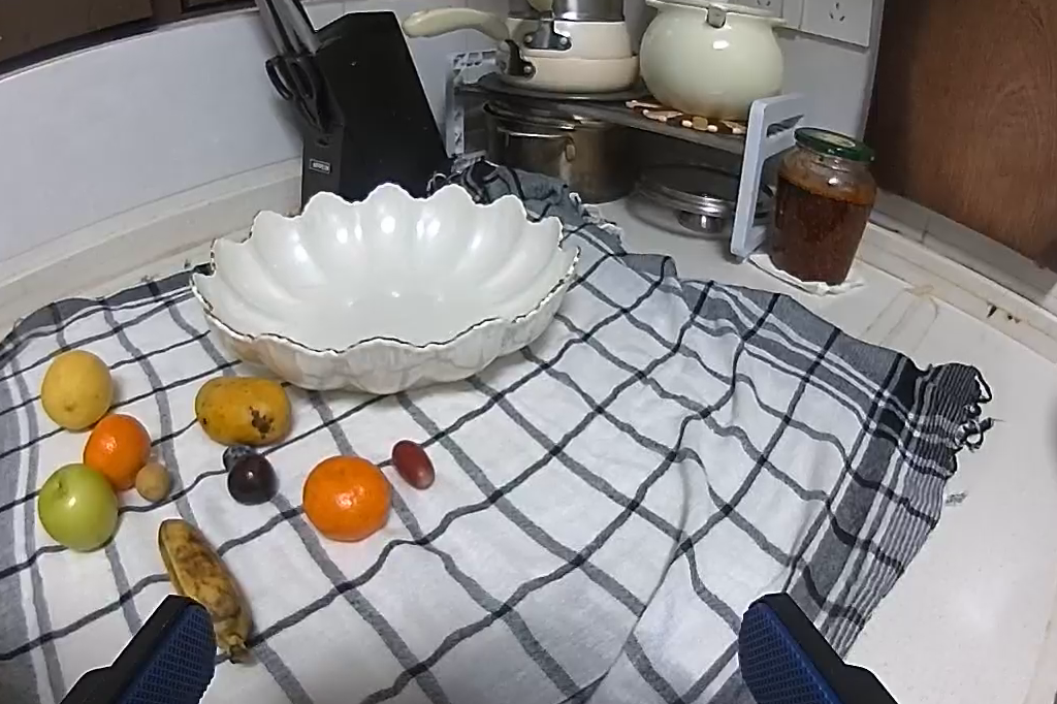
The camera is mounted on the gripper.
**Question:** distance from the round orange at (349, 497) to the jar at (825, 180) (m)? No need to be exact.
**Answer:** 0.51 m

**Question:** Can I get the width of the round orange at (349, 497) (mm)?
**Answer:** 45 mm

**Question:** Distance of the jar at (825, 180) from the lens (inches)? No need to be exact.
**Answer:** 20 in

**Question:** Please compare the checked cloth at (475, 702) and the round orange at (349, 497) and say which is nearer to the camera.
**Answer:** The checked cloth

